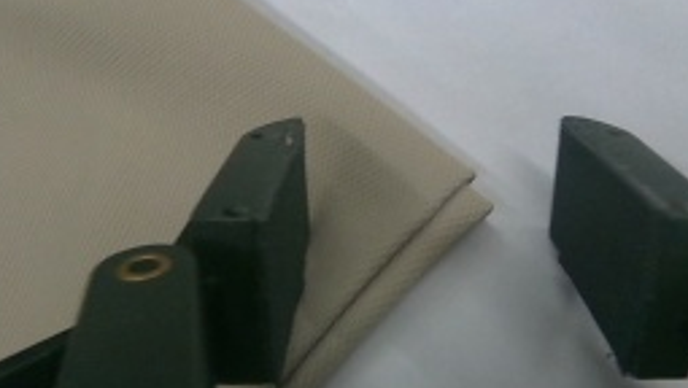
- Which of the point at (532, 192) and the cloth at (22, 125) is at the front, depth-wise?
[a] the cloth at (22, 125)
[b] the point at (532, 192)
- b
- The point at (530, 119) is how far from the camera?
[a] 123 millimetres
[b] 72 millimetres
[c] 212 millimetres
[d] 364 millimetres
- a
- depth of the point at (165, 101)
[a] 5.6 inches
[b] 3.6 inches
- a
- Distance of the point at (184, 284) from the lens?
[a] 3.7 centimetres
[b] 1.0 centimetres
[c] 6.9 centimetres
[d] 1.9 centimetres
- c
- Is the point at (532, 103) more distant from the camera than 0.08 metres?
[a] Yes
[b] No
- a
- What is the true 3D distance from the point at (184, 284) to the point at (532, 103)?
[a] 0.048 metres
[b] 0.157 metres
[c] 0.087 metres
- c
